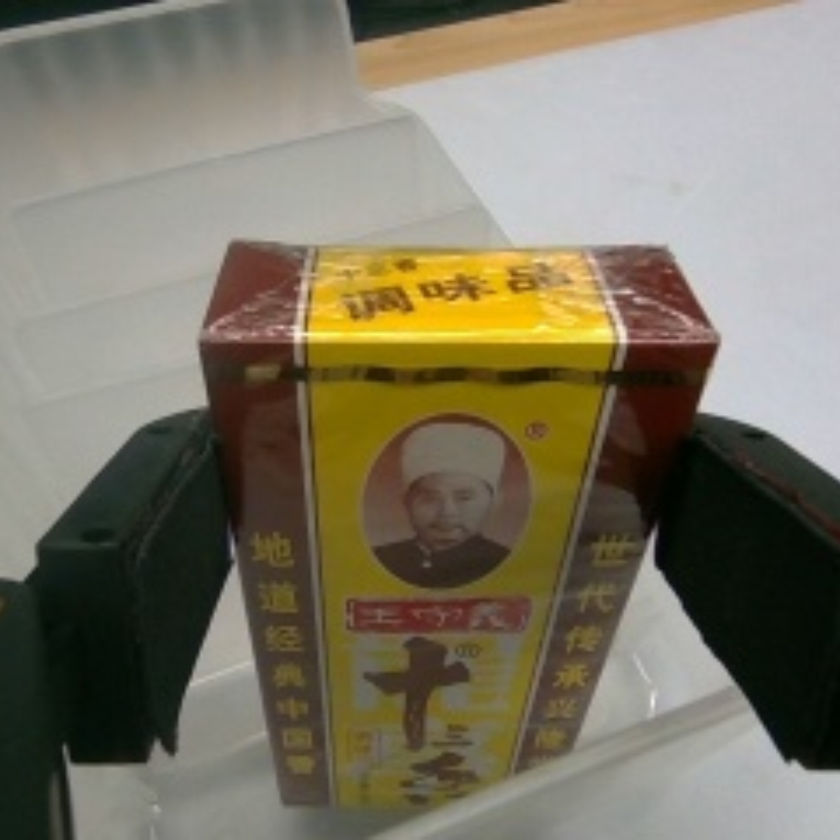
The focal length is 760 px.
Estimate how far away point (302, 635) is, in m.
0.107
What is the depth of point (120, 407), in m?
0.208
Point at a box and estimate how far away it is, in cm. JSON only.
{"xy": [456, 386], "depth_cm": 8.4}
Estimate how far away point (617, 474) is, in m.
0.091
